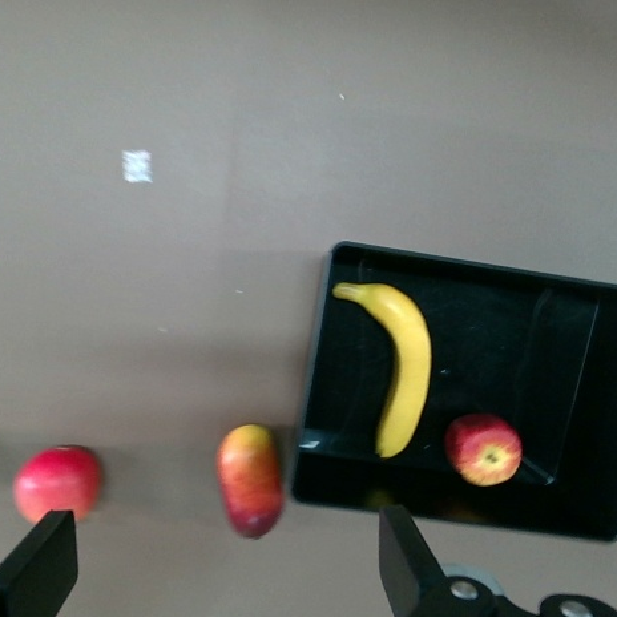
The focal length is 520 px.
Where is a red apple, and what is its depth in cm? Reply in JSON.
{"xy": [482, 444], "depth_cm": 50.6}
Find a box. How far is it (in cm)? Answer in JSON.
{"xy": [565, 355], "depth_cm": 55.8}
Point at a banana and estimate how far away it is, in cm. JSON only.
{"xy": [384, 302], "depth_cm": 50.1}
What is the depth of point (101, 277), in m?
0.533
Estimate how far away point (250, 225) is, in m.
0.528
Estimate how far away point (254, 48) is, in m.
0.500
